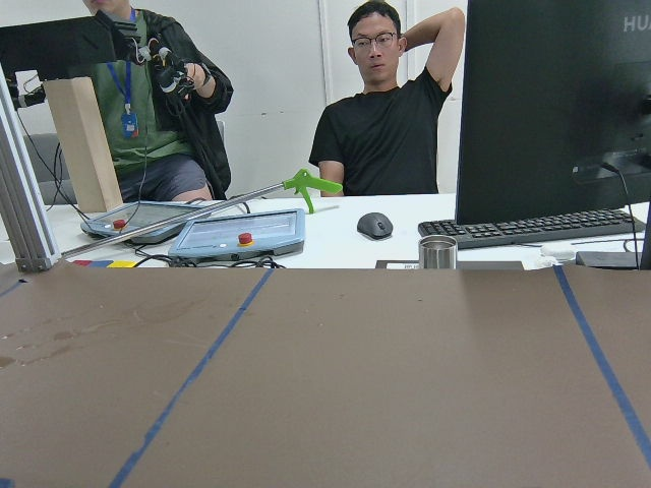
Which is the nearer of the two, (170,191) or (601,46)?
(601,46)

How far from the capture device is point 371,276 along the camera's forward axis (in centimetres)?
65.8

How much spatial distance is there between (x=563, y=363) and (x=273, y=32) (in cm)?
234.8

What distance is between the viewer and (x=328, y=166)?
1.550 meters

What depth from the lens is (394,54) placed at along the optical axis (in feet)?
4.745

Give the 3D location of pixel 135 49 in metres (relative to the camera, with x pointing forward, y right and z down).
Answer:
(1.298, -0.528, -0.534)

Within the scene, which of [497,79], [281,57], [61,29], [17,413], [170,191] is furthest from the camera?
[281,57]

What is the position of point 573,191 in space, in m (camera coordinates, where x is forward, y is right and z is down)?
(0.706, 0.370, -0.076)

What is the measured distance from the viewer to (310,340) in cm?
52.4

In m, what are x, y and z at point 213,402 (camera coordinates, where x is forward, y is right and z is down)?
(0.443, -0.107, 0.151)

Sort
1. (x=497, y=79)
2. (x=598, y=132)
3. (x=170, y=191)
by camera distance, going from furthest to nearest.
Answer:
(x=170, y=191)
(x=598, y=132)
(x=497, y=79)

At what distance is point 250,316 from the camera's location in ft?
1.915

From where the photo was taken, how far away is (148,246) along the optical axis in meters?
1.120

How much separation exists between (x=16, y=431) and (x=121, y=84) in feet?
4.919

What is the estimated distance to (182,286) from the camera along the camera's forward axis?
68.0 cm

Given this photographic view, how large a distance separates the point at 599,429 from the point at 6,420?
524 mm

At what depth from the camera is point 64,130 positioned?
1374mm

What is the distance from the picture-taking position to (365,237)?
1.063 m

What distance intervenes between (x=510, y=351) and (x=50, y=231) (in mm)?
704

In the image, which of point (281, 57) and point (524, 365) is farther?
point (281, 57)

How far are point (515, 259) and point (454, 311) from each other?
0.399 m

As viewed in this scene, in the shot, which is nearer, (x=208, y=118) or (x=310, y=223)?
(x=310, y=223)

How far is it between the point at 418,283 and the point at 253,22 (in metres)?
2.196
